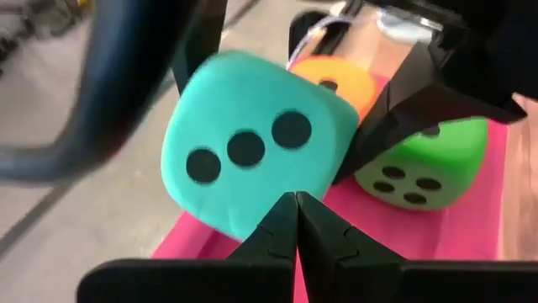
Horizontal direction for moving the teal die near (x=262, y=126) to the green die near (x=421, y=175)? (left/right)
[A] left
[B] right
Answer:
[B]
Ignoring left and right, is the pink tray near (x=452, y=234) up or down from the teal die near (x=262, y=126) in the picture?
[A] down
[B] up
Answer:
[A]
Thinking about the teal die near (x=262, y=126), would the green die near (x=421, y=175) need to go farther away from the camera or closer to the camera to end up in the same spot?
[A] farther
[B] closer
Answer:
[B]
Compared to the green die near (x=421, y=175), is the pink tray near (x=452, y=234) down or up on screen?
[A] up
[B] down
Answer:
[B]
